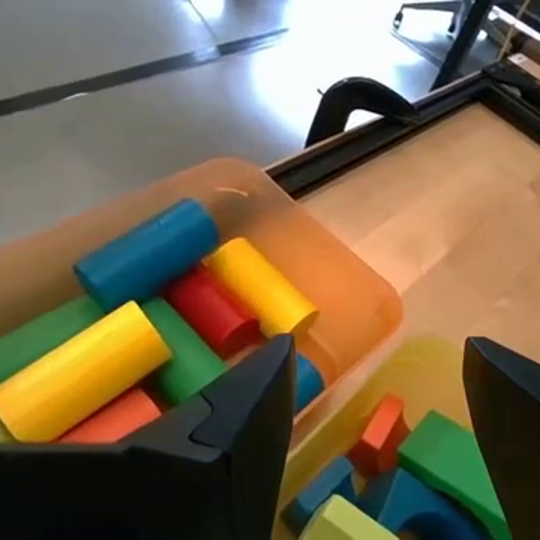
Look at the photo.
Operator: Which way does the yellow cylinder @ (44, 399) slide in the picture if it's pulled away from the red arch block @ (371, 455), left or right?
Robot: left
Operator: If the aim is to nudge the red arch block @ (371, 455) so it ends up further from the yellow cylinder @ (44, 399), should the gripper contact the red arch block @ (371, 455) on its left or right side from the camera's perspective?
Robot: left
